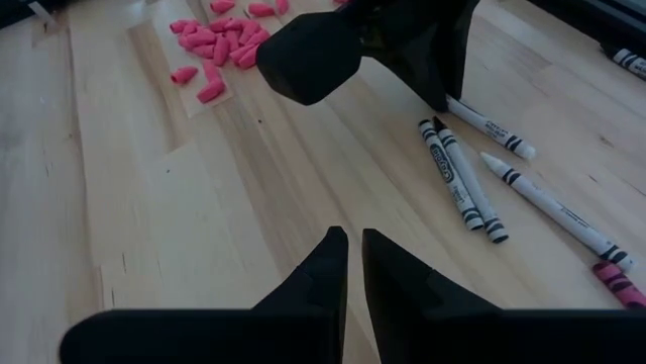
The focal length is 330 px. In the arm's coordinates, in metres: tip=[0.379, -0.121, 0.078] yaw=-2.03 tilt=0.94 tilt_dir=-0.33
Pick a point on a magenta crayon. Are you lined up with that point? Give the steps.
Magenta crayon: pixel (617, 281)
Going straight down, the gripper lands at: (374, 300)
Gap right in the picture ≈ 0.117 m
Gap up in the picture ≈ 0.002 m
Picture right, in the arm's axes = (cos(yaw), sin(yaw)) = (cos(-2.03), sin(-2.03)) = (-0.443, -0.896)
Picture up, in the arm's axes = (-sin(yaw), cos(yaw)) = (0.896, -0.443)
Move = gap right × picture right + gap up × picture up = 0.117 × (-0.443, -0.896) + 0.002 × (0.896, -0.443) = (-0.050, -0.106) m
Target = tip + move = (0.379, -0.121) + (-0.050, -0.106) = (0.329, -0.227) m
Distance to move = √((-0.050)² + (-0.106)²) = 0.117 m
Lined up (within 0.02 m)? 0.117 ≥ 0.02, so no
